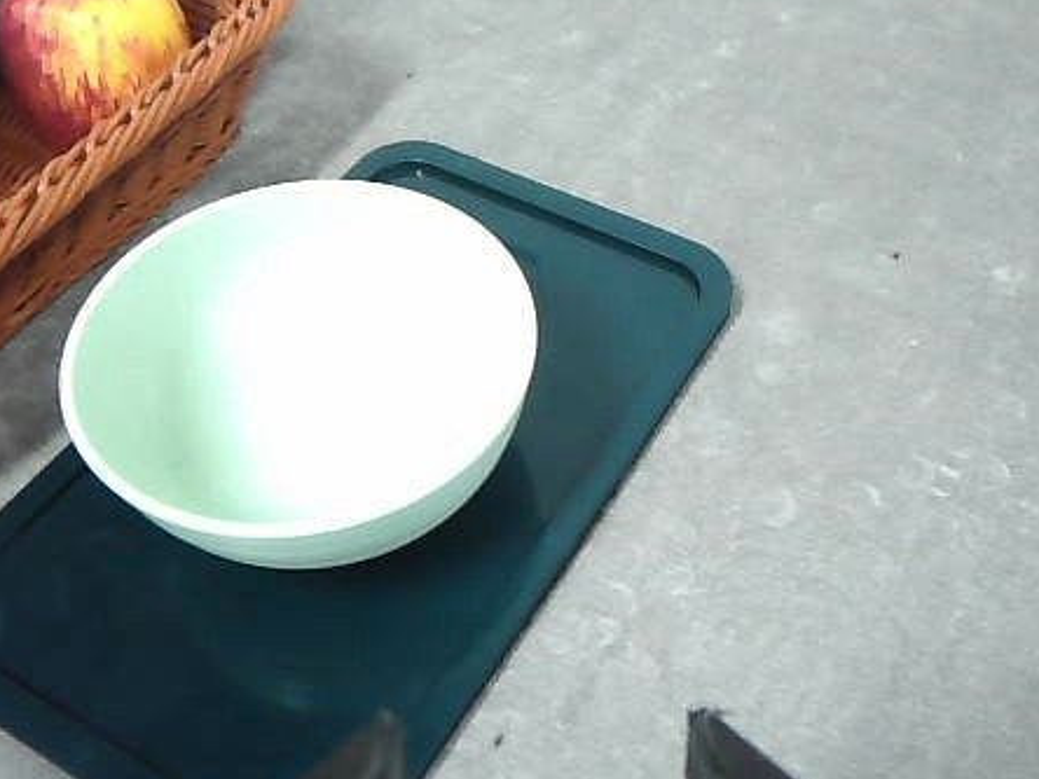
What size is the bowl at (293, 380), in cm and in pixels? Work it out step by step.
Real size ≈ 12.7 cm
Edge pixels: (95, 290), (507, 444)
Apparent size = √((507 − 95)² + (444 − 290)²) = 440 px
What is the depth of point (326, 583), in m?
0.325
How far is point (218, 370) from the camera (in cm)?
34.0
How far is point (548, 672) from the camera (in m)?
0.312
